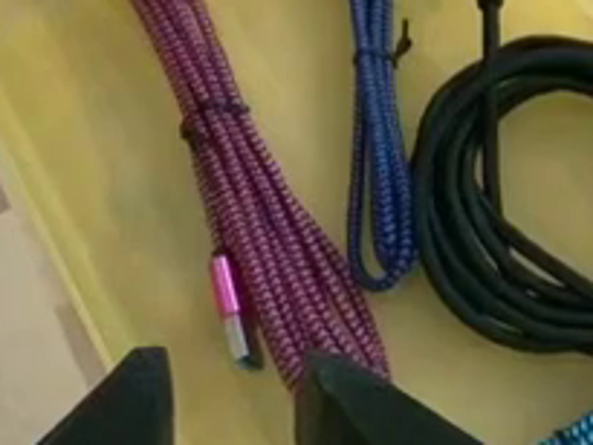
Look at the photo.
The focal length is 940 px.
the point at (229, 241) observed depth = 248mm
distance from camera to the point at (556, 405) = 239mm
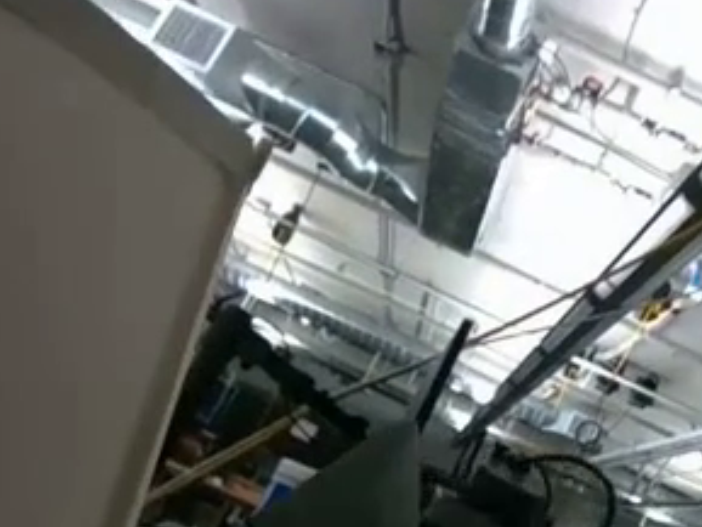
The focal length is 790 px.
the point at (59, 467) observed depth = 260mm
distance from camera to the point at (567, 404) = 5143mm
